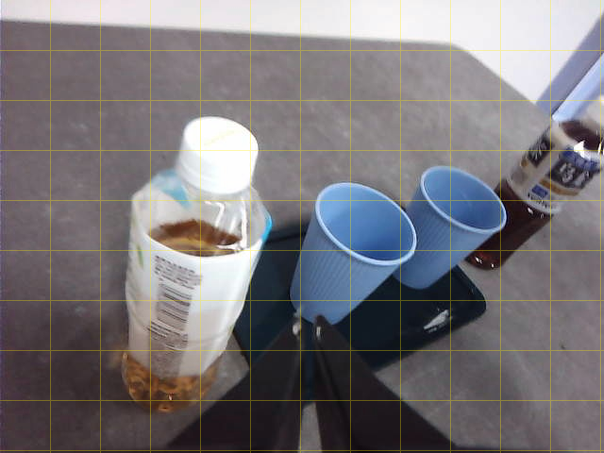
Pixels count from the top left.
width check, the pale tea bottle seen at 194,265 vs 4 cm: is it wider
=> yes
